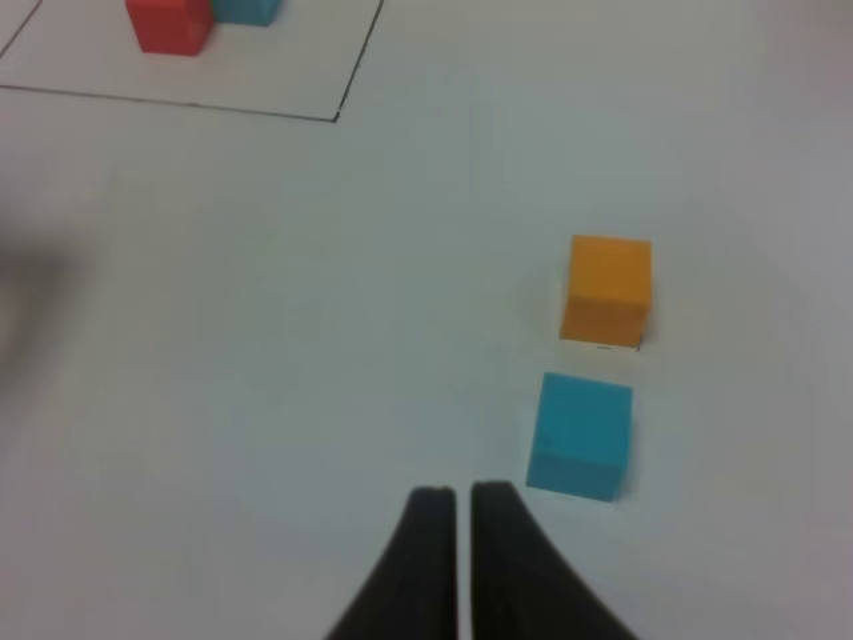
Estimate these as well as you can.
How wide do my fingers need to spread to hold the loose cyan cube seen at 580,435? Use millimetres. I'd put it at 41 millimetres.
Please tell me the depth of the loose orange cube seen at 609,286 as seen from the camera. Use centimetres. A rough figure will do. Looks like 40 centimetres.
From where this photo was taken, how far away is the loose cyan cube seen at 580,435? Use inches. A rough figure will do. The depth is 14 inches.
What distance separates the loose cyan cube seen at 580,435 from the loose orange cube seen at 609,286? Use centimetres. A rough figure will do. 8 centimetres or so.
